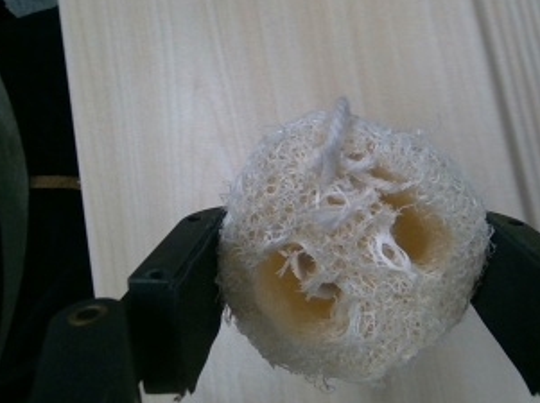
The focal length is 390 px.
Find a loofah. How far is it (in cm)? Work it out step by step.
Position in the image: (356, 231)
Opposite edges: (229, 195), (467, 304)
Span in the image = √((467 − 229)² + (304 − 195)²) = 262 px
True span ≈ 5.8 cm
Distance = focal length × true span ÷ span in the image = 390 × 5.8 ÷ 262 = 8.6 cm
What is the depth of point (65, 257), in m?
0.304
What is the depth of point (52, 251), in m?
0.303
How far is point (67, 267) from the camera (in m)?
0.303
